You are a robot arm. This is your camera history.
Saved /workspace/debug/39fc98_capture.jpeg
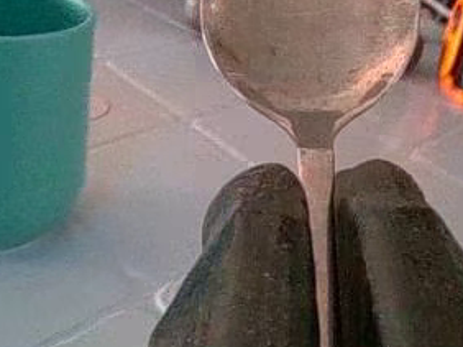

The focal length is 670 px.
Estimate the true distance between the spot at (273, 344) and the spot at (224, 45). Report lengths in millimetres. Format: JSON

{"value_mm": 74}

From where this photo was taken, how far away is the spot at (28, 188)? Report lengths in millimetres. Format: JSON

{"value_mm": 252}

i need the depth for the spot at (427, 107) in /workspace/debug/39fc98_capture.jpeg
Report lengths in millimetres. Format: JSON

{"value_mm": 491}

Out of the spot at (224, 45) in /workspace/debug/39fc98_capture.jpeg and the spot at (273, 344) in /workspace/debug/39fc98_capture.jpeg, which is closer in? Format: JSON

{"value": "spot at (273, 344) in /workspace/debug/39fc98_capture.jpeg"}

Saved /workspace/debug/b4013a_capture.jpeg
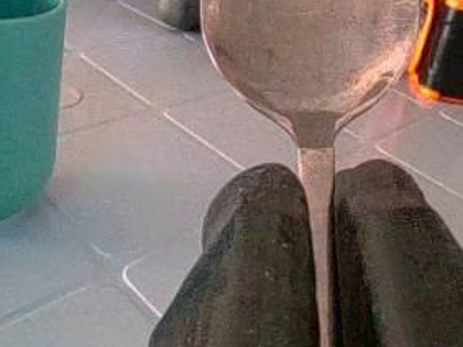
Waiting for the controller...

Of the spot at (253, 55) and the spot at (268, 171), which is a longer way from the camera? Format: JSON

{"value": "spot at (253, 55)"}

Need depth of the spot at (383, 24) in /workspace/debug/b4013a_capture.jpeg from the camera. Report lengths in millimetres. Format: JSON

{"value_mm": 119}

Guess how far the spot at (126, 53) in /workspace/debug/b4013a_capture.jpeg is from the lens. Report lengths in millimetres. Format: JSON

{"value_mm": 504}

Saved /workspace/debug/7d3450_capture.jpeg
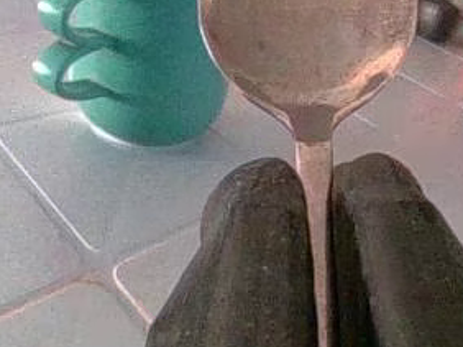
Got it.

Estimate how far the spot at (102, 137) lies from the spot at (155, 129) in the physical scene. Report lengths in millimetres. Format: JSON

{"value_mm": 31}

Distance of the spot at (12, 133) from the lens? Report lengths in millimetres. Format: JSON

{"value_mm": 316}

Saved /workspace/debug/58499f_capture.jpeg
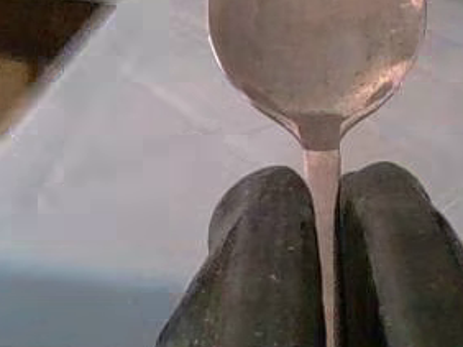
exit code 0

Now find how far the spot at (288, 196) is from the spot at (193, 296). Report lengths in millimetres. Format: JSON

{"value_mm": 20}

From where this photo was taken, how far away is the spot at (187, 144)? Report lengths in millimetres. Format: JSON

{"value_mm": 330}

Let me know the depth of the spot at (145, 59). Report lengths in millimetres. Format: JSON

{"value_mm": 431}

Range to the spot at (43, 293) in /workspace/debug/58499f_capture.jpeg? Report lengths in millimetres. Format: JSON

{"value_mm": 237}

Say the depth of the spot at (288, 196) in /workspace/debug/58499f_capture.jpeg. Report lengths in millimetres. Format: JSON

{"value_mm": 84}

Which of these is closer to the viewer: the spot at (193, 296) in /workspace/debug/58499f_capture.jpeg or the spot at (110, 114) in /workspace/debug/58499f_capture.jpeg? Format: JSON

{"value": "spot at (193, 296) in /workspace/debug/58499f_capture.jpeg"}

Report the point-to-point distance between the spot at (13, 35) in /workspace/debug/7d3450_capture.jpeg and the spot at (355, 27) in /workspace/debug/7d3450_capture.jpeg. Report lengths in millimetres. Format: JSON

{"value_mm": 350}

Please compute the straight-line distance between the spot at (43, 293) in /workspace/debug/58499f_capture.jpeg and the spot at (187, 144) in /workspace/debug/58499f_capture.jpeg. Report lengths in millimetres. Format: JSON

{"value_mm": 117}

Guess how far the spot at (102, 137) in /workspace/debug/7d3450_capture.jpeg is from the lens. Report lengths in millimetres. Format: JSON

{"value_mm": 327}

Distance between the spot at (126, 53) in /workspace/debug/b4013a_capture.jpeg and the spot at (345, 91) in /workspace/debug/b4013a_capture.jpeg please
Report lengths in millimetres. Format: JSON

{"value_mm": 405}

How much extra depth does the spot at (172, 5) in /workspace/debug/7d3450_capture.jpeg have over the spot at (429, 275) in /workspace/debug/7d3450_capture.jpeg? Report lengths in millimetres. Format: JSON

{"value_mm": 209}

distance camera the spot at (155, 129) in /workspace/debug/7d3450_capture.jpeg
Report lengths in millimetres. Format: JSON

{"value_mm": 313}

